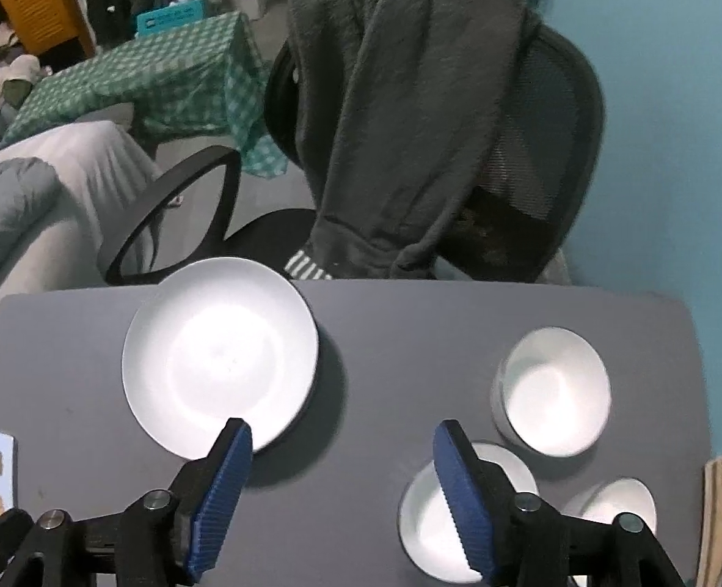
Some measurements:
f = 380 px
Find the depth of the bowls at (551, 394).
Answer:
11.8 inches
